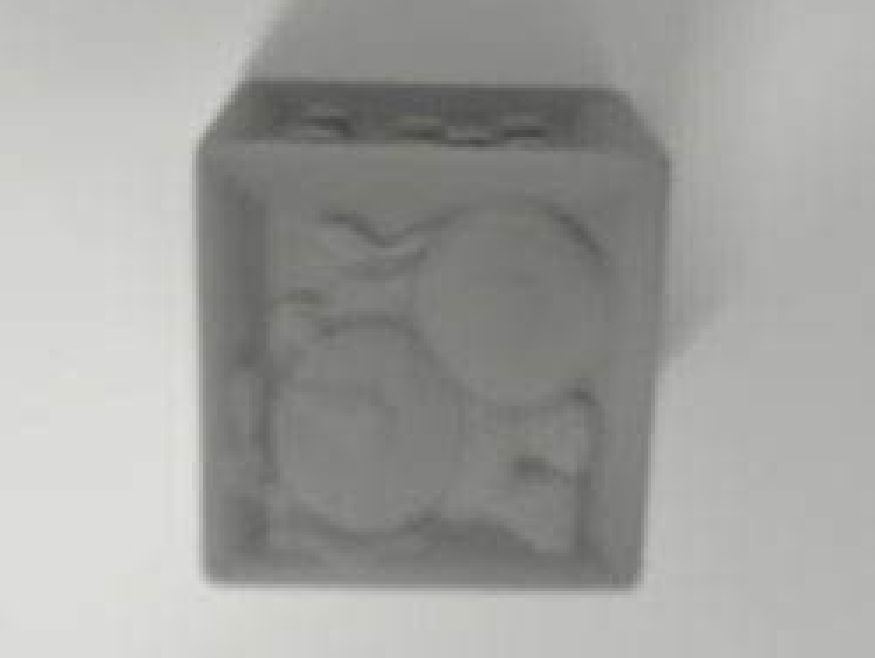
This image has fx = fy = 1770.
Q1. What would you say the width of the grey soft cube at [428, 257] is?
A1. 0.053 meters

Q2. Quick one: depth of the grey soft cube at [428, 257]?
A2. 0.206 meters

